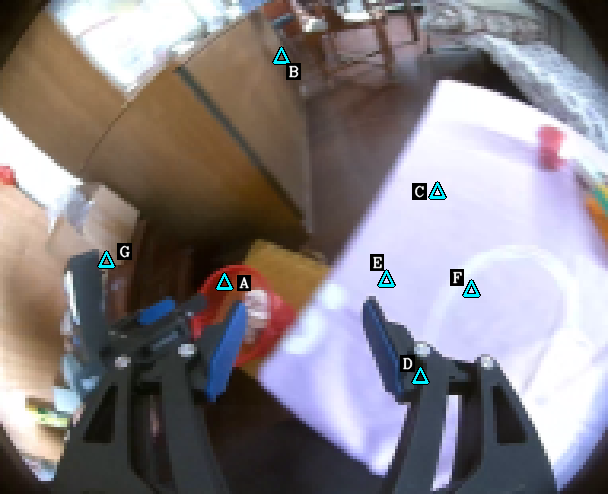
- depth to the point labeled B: 37.2 in
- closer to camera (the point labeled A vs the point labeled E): the point labeled E
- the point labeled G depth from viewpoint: 20.4 in
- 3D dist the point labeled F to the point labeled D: 5.2 in
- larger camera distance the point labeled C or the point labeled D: the point labeled C
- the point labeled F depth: 6.0 in
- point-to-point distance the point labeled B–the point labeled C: 48.5 in
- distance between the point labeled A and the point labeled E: 16.2 in
